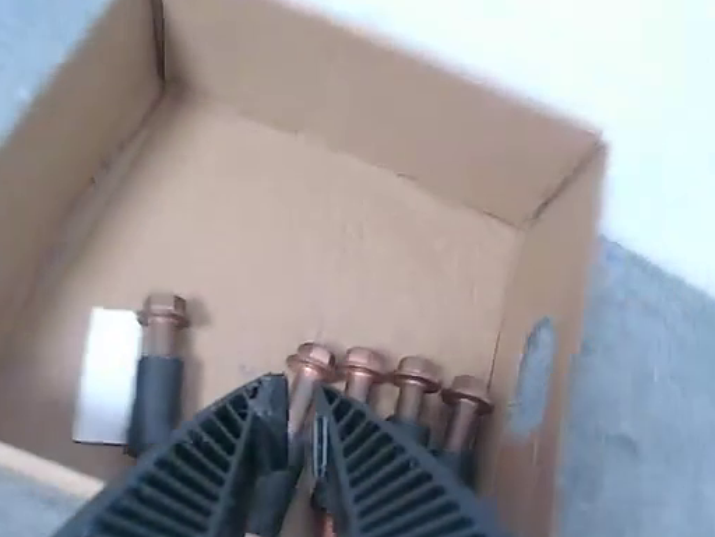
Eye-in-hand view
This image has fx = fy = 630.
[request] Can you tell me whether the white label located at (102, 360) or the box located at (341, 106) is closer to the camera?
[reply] Going with the white label.
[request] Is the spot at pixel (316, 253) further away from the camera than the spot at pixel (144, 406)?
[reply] yes
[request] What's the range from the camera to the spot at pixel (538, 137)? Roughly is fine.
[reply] Close to 26 cm.
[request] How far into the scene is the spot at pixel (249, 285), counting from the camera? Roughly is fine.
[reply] About 26 cm.
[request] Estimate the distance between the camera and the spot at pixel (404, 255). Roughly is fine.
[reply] Approximately 29 cm.
